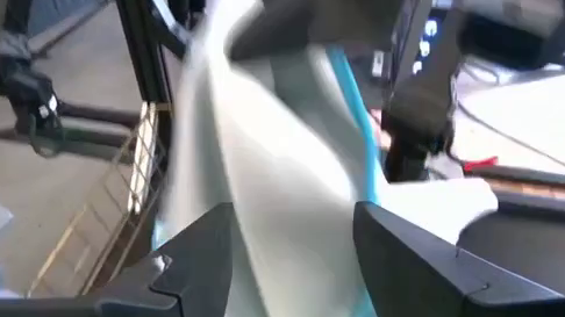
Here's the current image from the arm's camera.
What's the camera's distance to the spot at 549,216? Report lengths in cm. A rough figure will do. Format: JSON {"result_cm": 54}
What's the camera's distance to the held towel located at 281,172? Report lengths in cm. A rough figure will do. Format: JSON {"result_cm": 12}
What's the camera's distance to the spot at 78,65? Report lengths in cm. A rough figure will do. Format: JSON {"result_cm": 236}
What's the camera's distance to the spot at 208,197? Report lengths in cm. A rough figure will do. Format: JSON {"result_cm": 12}
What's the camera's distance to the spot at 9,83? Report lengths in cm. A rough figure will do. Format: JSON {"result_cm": 55}
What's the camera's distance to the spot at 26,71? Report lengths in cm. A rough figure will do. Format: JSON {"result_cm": 56}
